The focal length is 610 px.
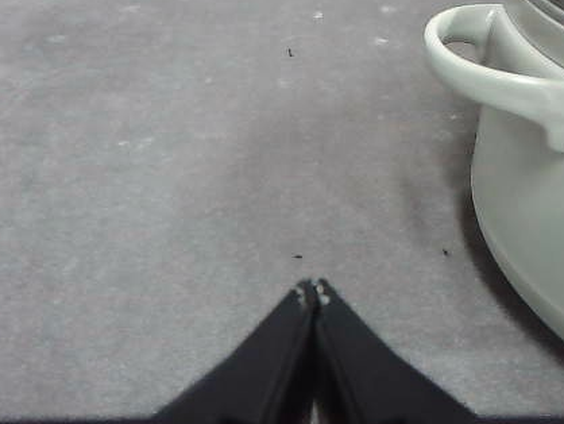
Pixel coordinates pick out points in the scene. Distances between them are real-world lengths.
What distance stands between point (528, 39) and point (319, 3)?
416 mm

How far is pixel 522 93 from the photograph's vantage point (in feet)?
0.623

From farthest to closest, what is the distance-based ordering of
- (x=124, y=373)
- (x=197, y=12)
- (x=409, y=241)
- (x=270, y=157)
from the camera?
(x=197, y=12) → (x=270, y=157) → (x=409, y=241) → (x=124, y=373)

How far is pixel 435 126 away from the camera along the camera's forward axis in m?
0.398

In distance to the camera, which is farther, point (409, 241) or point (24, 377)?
point (409, 241)

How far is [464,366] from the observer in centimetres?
25.7

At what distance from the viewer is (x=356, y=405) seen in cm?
8.3

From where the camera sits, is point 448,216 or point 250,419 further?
point 448,216

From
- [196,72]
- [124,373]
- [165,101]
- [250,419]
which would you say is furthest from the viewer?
[196,72]

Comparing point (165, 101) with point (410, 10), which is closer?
point (165, 101)

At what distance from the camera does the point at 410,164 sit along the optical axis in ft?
1.209

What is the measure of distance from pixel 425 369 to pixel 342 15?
39.5 centimetres

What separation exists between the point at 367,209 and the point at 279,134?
0.099m

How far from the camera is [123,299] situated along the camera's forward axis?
30.3cm

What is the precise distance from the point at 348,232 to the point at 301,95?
15.8cm

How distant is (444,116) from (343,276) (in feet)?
0.532

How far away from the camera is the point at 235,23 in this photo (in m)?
0.569

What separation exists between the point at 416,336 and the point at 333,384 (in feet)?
0.605

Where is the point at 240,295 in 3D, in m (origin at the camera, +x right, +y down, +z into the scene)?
(-0.020, 0.040, 0.299)

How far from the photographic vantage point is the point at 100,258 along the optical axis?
0.327 metres

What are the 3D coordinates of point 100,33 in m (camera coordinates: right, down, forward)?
(-0.169, -0.167, 0.574)

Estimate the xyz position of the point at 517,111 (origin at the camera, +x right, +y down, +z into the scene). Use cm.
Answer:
(7.6, -3.2, 19.4)

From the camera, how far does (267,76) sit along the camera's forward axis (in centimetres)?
47.7
